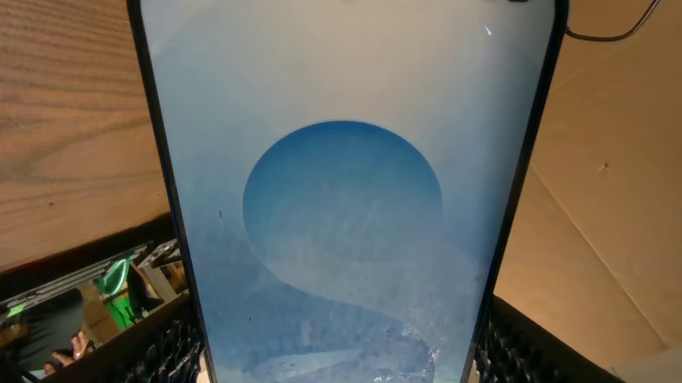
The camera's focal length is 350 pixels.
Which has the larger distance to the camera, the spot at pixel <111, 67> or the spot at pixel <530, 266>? The spot at pixel <530, 266>, by depth.
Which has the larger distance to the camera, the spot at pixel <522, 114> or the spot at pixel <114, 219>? The spot at pixel <114, 219>, by depth.
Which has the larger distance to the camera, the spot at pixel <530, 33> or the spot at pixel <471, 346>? The spot at pixel <471, 346>, by depth.
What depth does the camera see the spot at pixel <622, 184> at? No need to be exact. Estimated at 72 cm.
